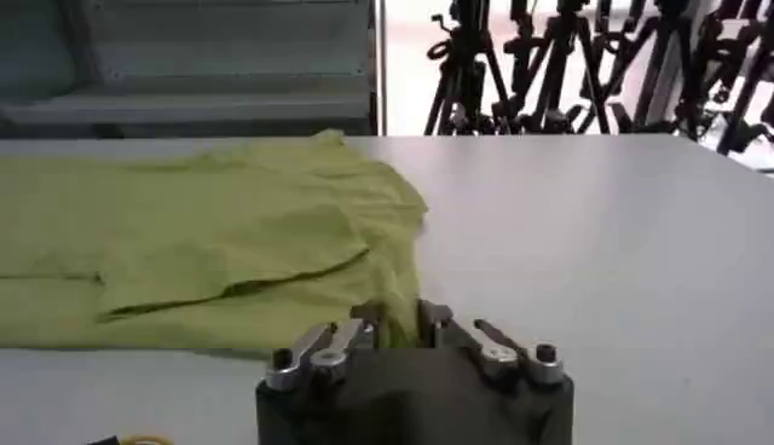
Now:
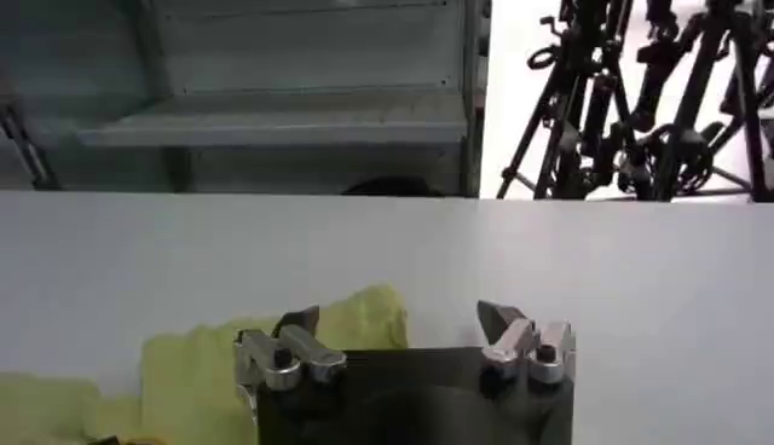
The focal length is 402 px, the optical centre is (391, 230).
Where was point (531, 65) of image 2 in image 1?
[431, 56]
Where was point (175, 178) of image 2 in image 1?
hidden
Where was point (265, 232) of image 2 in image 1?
[182, 156]
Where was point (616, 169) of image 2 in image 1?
hidden
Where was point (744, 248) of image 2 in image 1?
[494, 155]
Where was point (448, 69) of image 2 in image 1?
[361, 59]
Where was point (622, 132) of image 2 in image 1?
[502, 110]
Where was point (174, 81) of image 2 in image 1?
[104, 67]
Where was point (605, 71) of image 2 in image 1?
[477, 59]
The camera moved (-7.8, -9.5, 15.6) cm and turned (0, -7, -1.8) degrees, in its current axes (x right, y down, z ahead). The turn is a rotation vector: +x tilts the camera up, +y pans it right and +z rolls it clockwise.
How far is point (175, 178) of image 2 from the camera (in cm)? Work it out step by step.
Same point in image 1: hidden, so can't triangulate
Depth by eye ≈ 126.6 cm
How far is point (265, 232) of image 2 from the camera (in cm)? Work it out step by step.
Same point in image 1: (182, 156)
Lens distortion: small
Corrected for the turn = (182, 156) rotated by (0, 7, 1.8) degrees = (243, 154)
Shift in y = 154 - 232 = -78 px
Pixels from centre = 154 - 230 = -76 px
Depth = (focal length · move down - pixels from centre · move ahead) / shift = (402 · (-9.5) - (-76) · 15.6) / (-78) = (-3819 - (-1185.6)) / (-78) = -2633.4 / (-78) = 33.8 cm
